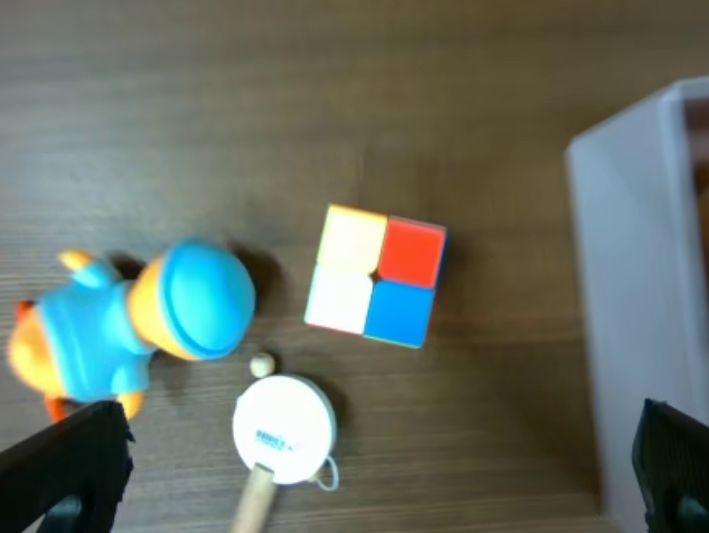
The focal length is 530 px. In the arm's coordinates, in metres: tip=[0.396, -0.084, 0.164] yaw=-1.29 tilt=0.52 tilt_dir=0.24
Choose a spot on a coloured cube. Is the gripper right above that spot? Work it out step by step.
Coloured cube: at (379, 277)
Where the gripper would land: (375, 341)
Error right in the picture ≈ 0.001 m
Error up in the picture ≈ 0.027 m
Picture right, in the arm's axes = (cos(yaw), sin(yaw)) = (cos(-1.29), sin(-1.29)) = (0.277, -0.961)
Picture up, in the arm's axes = (-sin(yaw), cos(yaw)) = (0.961, 0.277)
Move = error right × picture right + error up × picture up = 0.001 × (0.277, -0.961) + 0.027 × (0.961, 0.277) = (0.026, 0.007) m
Goal = tip + move = (0.396, -0.084) + (0.026, 0.007) = (0.422, -0.077) m
Length of the move = √(0.026² + 0.007²) = 0.027 m
Lined up (within 0.02 m)? 0.027 ≥ 0.02, so no
